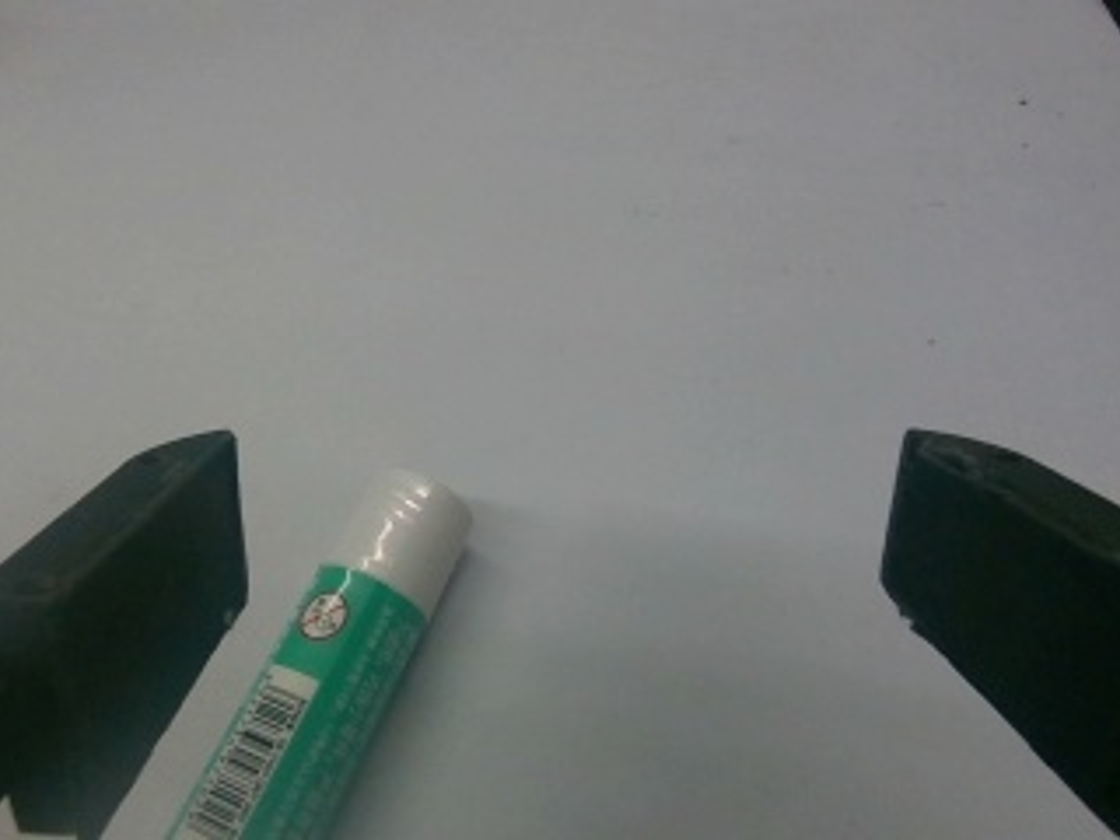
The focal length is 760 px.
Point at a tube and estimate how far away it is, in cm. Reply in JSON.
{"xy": [348, 698], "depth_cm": 14.0}
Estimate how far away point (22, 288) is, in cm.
25.6
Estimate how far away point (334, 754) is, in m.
0.14
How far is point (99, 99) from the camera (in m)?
0.33
